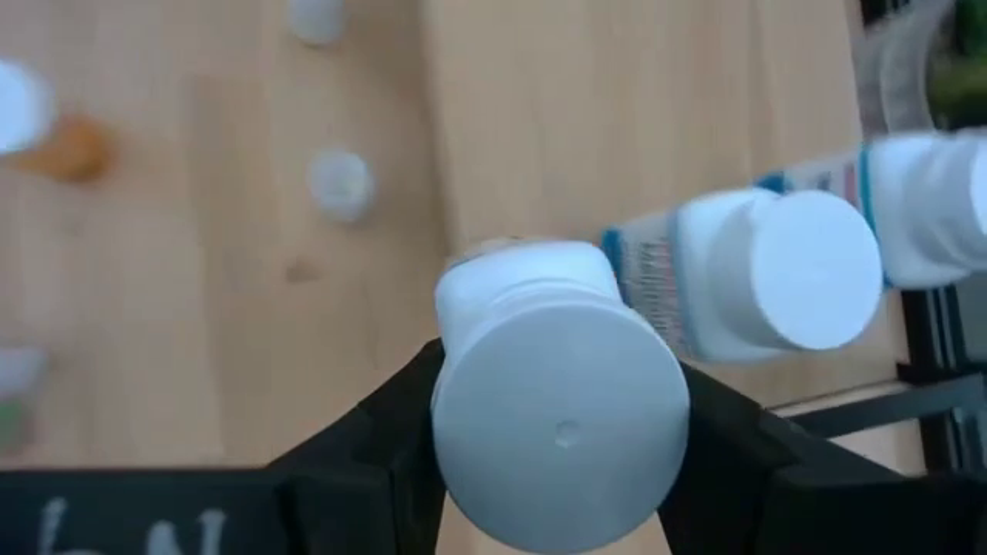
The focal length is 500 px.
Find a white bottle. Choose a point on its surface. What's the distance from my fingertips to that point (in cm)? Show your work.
Where the fingertips would meet: at (541, 363), depth ≈ 10.9 cm
White bottle: at (748, 269), depth ≈ 11.9 cm
Ahead = object depth - fingertip depth = 11.9 - 10.9 = 1.0 cm
Right of the fingertips ≈ 5.0 cm
Down from the fingertips ≈ -2.1 cm
Straight-line distance = √(ahead² + right² + down²) = √(1.0² + 5.0² + (-2.1)²) = 5.5 cm
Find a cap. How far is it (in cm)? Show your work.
Position in the image: (796, 275)
Edge pixels: (708, 270), (881, 270)
Apparent span = 881 - 708 = 173 px
Real span ≈ 4.2 cm
Distance from the camera = focal length · real span / apparent span = 500 · 4.2 / 173 = 12.1 cm
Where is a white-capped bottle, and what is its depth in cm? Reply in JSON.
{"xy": [910, 178], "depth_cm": 14.7}
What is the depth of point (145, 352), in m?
0.288
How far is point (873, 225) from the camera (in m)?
0.156
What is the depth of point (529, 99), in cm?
19.4
